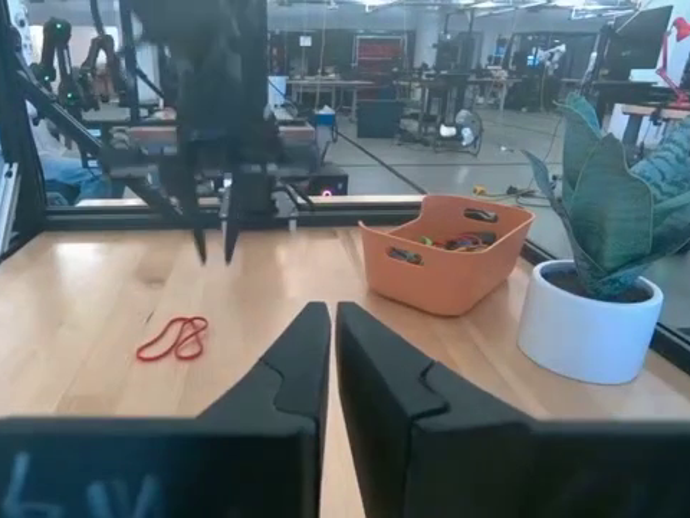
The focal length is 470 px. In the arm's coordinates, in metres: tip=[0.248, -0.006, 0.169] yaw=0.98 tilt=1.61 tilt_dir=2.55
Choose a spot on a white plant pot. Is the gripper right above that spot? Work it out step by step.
White plant pot: pixel (584, 335)
Going straight down, the gripper lands: below the picture
Error right in the picture: about 0.230 m
Error up in the picture: about 0.232 m
Picture right, in the arm's axes = (cos(yaw), sin(yaw)) = (cos(0.98), sin(0.98)) = (0.557, 0.830)
Picture up, in the arm's axes = (-sin(yaw), cos(yaw)) = (-0.830, 0.557)
Move = error right * picture right + error up * picture up = 0.230 * (0.557, 0.830) + 0.232 * (-0.830, 0.557) = (-0.064, 0.320) m
Target = tip + move = (0.248, -0.006) + (-0.064, 0.320) = (0.184, 0.314) m
Distance to move = sqrt((-0.064)^2 + 0.320^2) = 0.326 m
Lined up (within 0.02 m)? 0.326 >= 0.02, so no
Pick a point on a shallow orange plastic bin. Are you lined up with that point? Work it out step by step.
Shallow orange plastic bin: pixel (440, 279)
Going straight down, the gripper lands: below the picture
Error right in the picture: about 0.149 m
Error up in the picture: about 0.340 m
Picture right, in the arm's axes = (cos(yaw), sin(yaw)) = (cos(0.98), sin(0.98)) = (0.557, 0.830)
Picture up, in the arm's axes = (-sin(yaw), cos(yaw)) = (-0.830, 0.557)
Move = error right * picture right + error up * picture up = 0.149 * (0.557, 0.830) + 0.340 * (-0.830, 0.557) = (-0.199, 0.313) m
Target = tip + move = (0.248, -0.006) + (-0.199, 0.313) = (0.049, 0.307) m
Distance to move = sqrt((-0.199)^2 + 0.313^2) = 0.371 m
Lined up (within 0.02 m)? 0.371 >= 0.02, so no
